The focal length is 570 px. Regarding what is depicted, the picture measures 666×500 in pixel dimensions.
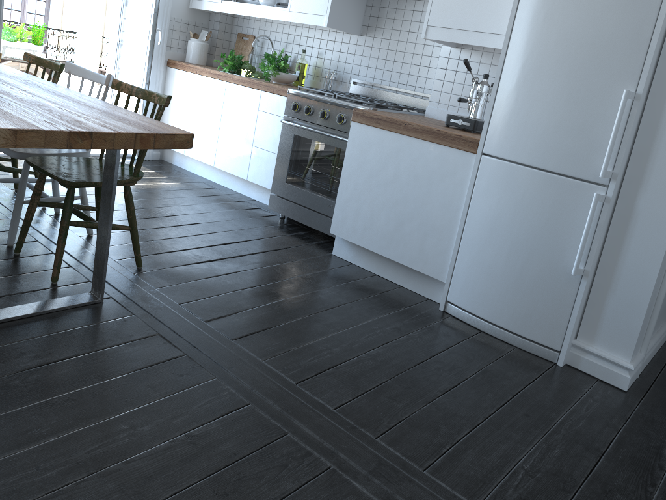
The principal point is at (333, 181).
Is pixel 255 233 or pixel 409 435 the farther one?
pixel 255 233

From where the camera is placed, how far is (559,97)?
246 centimetres

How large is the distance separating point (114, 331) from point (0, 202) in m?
1.58

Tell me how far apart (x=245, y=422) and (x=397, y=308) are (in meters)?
1.22

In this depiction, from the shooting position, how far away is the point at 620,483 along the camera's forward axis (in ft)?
5.85

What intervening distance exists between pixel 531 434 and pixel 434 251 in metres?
1.09

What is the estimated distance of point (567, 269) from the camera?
2471 millimetres

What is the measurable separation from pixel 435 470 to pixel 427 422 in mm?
234

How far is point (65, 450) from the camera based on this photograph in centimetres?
148

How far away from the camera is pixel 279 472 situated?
154cm

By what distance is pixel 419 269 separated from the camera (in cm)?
296

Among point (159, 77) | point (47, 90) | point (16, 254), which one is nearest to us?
point (16, 254)

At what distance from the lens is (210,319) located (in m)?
2.33

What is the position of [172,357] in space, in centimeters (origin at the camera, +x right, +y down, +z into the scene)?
(-56, 61, 200)

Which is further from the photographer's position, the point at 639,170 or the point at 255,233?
the point at 255,233

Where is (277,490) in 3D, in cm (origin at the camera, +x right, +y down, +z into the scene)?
(-14, 80, 148)

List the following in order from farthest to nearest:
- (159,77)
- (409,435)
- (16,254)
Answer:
1. (159,77)
2. (16,254)
3. (409,435)

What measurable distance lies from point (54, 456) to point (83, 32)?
1262 cm

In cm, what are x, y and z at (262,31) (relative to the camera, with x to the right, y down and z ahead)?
(-60, -127, 484)

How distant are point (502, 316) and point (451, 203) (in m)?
0.58

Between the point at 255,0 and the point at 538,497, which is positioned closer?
the point at 538,497

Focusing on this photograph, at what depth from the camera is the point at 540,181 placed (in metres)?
2.52

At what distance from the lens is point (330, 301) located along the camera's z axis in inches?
107
